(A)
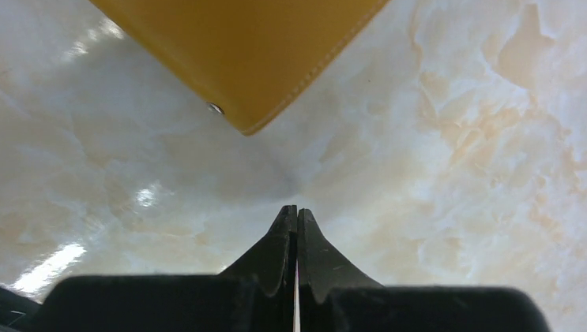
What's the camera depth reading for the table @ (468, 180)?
0.196 meters
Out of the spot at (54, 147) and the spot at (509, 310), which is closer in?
the spot at (509, 310)
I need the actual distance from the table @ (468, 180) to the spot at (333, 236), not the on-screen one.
0.087 meters
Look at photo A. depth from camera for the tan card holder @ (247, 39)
0.113 meters
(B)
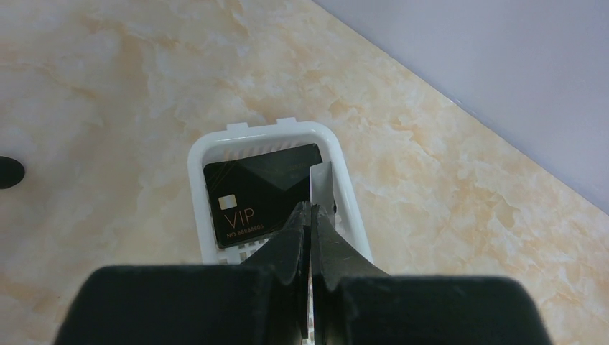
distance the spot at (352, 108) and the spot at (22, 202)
0.256 meters
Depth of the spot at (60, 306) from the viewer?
0.189 meters
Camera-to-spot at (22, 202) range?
0.196 meters
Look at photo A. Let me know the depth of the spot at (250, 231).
0.161 meters
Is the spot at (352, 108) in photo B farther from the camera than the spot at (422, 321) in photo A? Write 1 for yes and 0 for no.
1
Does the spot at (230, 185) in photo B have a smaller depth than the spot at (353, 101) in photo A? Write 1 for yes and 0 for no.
0
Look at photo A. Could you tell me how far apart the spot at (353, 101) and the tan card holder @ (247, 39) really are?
0.053 meters
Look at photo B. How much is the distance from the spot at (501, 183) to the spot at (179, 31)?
0.344 meters
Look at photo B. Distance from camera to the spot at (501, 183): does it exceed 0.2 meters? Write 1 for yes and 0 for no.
1
